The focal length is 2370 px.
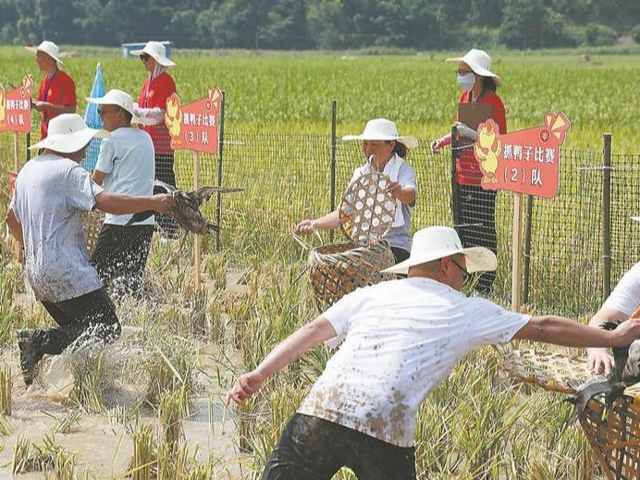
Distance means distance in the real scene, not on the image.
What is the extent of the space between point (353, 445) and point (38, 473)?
2.98 meters

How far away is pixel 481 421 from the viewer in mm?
9991

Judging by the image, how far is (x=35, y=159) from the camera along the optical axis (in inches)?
501

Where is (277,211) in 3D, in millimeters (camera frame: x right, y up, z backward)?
(-387, 264, -21794)

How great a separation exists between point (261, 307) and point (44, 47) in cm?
802

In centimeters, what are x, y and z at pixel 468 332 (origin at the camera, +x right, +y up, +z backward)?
(48, -30, -773)

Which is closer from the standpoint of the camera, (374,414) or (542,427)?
(374,414)

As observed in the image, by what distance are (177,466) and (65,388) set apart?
3469mm

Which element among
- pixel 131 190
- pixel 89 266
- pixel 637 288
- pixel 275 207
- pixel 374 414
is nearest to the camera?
pixel 374 414

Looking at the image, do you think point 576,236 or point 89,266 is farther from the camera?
point 576,236

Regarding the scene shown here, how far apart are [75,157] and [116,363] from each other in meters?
1.14

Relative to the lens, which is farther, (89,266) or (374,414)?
(89,266)

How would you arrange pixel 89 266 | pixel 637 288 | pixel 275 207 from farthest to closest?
pixel 275 207 > pixel 89 266 > pixel 637 288

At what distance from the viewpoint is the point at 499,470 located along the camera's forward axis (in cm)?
951

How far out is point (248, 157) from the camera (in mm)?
23854

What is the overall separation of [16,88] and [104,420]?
452 inches

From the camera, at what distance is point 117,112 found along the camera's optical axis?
1536 cm

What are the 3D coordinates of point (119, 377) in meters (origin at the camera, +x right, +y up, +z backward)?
(-1.09, -0.75, -12.93)

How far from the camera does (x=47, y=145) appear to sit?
1260 cm

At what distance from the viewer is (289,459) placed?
25.4 ft

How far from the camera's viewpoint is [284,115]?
50.4 metres

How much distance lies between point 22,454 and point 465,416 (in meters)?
1.94

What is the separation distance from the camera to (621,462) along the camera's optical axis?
8151 mm
